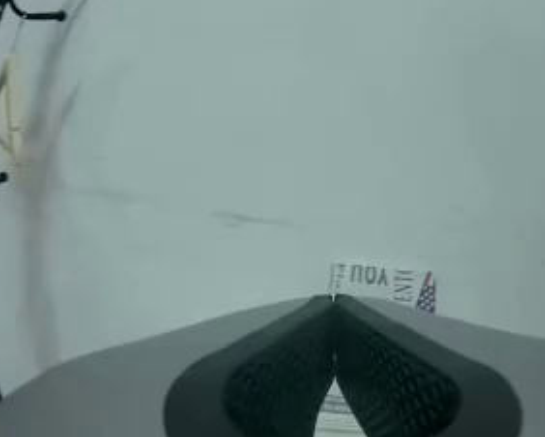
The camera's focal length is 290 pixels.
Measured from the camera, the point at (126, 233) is 56.6 centimeters away.
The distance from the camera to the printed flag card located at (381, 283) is 44.1 centimeters.
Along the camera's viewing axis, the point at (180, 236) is 54.1 centimeters out.
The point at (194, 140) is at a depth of 51.0 centimeters.
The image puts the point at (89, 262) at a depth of 59.6 centimeters.
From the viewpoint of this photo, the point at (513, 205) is 41.4 centimeters away.
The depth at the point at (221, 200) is 51.5 centimeters.
